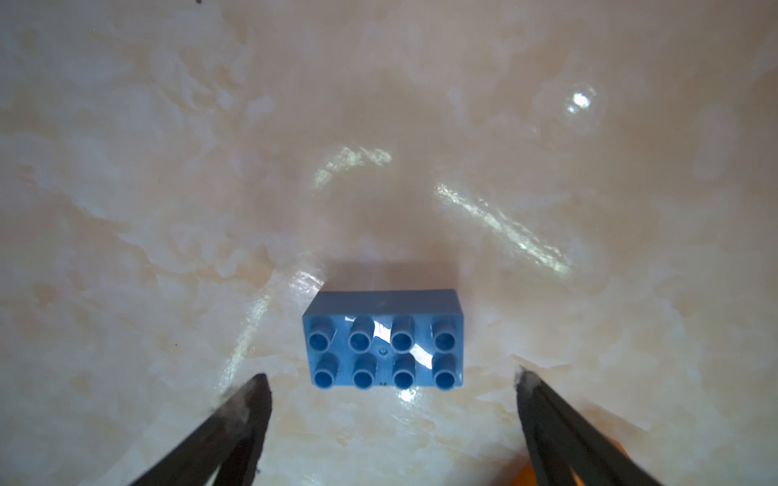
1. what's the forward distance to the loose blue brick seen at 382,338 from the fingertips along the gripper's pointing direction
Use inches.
Approx. 0.5 inches.
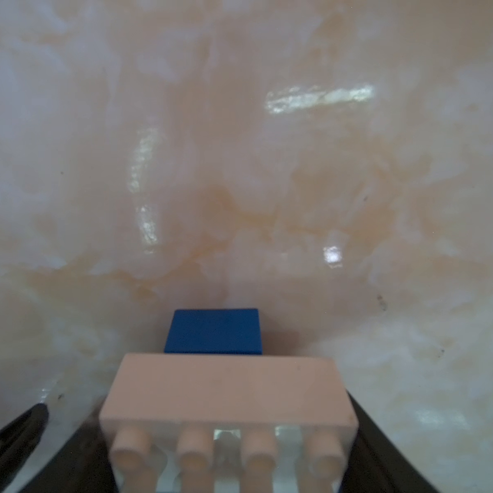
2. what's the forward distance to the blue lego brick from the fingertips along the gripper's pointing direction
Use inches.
Approx. 0.4 inches.
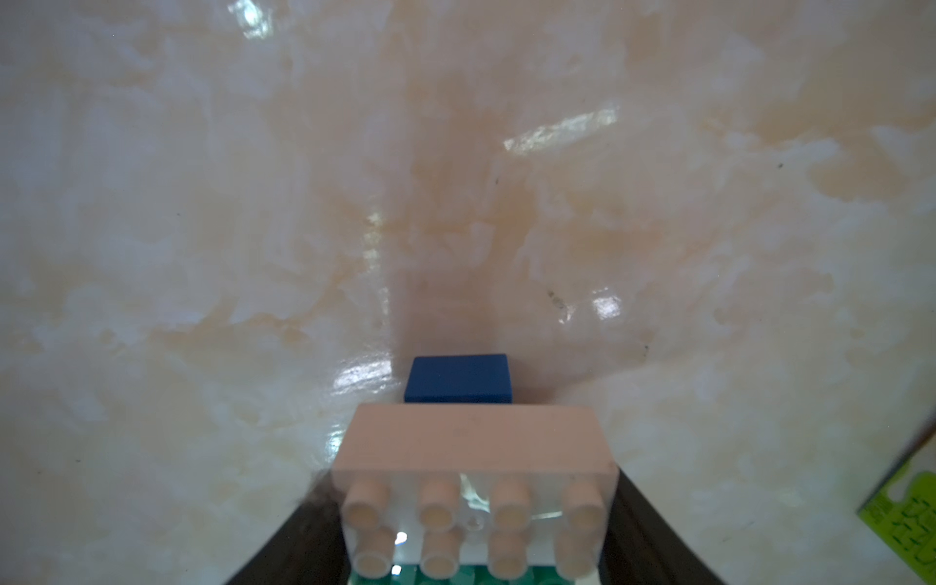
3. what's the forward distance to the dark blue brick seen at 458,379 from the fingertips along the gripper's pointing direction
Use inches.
Approx. 0.6 inches.
